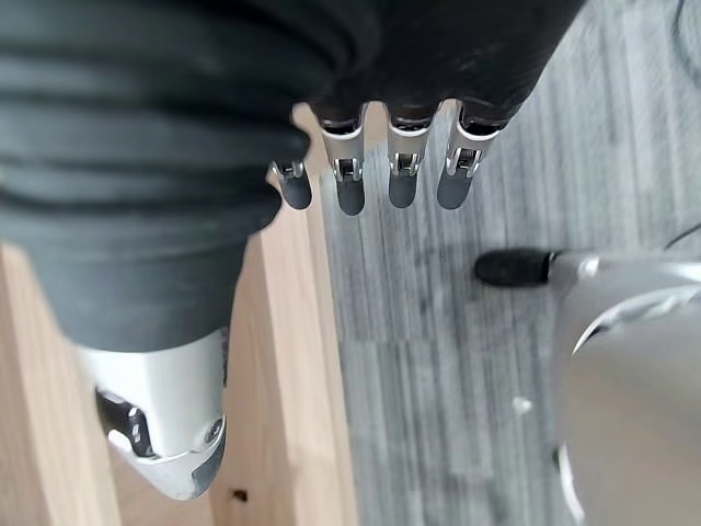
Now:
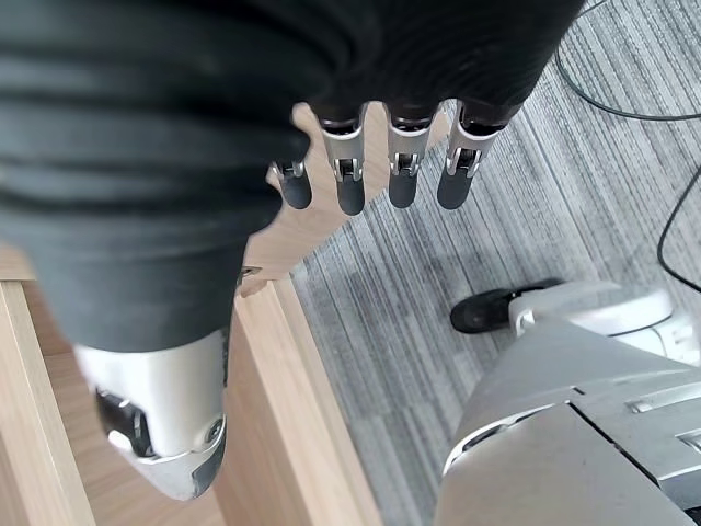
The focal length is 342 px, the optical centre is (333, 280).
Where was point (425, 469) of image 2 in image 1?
[404, 400]
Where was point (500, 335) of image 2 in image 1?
[520, 293]
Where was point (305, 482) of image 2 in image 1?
[286, 384]
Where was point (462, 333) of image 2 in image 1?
[483, 284]
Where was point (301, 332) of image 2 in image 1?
[319, 244]
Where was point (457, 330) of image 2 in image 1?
[478, 280]
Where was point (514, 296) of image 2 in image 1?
[552, 256]
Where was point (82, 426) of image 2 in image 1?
hidden
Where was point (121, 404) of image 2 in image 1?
on the gripper
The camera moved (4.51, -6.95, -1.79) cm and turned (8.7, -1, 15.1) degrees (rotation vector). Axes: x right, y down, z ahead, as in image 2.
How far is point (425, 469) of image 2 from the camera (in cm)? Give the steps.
Same point in image 1: (404, 400)
Lens distortion: small
With the camera's turn undone = (404, 400) rotated by (-8.7, 1, -15.1) degrees = (453, 436)
Parallax in y = 436 − 469 = -33 px
Pixels from centre = 436 − 280 = 156 px
Depth = (focal length × move down − pixels from centre × move ahead) / parallax = (342 × (-6.95) − 156 × (-1.79)) / (-33) = (-2376.9 − (-279.24)) / (-33) = -2097.66 / (-33) = 63.6 cm
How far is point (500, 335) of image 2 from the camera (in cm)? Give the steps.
Same point in image 1: (520, 293)
Lens distortion: small
With the camera's turn undone = (520, 293) rotated by (-8.7, 1, -15.1) degrees = (533, 294)
Parallax in y = 294 − 335 = -41 px
Pixels from centre = 294 − 280 = 14 px
Depth = (focal length × move down − pixels from centre × move ahead) / parallax = (342 × (-6.95) − 14 × (-1.79)) / (-41) = (-2376.9 − (-25.06)) / (-41) = -2351.84 / (-41) = 57.4 cm
